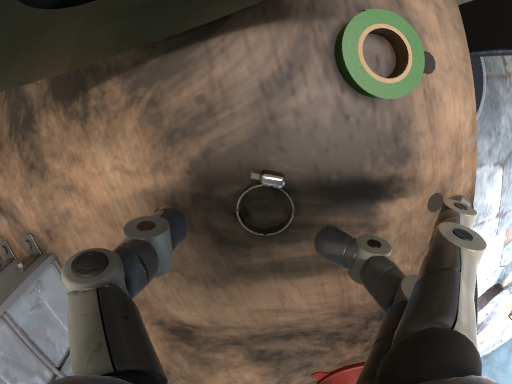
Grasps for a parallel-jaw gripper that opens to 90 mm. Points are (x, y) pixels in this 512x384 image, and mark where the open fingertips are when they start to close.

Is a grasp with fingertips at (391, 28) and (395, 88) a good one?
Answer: No

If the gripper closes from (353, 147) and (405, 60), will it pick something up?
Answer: No

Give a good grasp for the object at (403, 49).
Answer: [[352, 0], [395, 111]]

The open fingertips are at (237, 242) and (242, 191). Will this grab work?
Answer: No

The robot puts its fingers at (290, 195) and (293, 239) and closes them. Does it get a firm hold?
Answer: No

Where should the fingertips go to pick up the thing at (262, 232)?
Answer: [[232, 222], [301, 212]]

